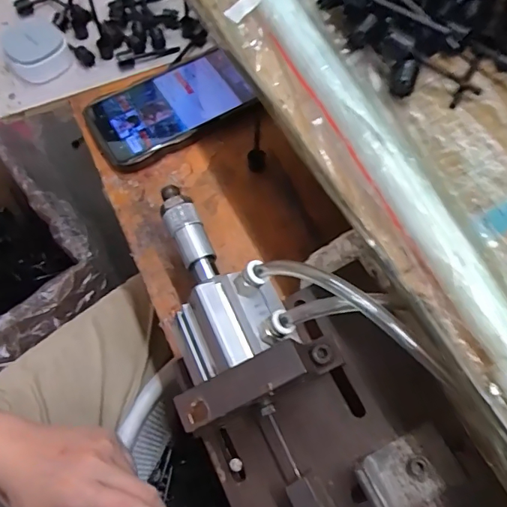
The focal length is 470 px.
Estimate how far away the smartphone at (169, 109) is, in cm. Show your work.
Edge pixels: (96, 142), (239, 72)
Real span across the line of sight ~ 14.2 cm
Span in the image = sqrt((239 - 96)**2 + (142 - 72)**2) = 159 px
Distance = focal length * real span / span in the image = 470 * 14.2 / 159 = 42.0 cm
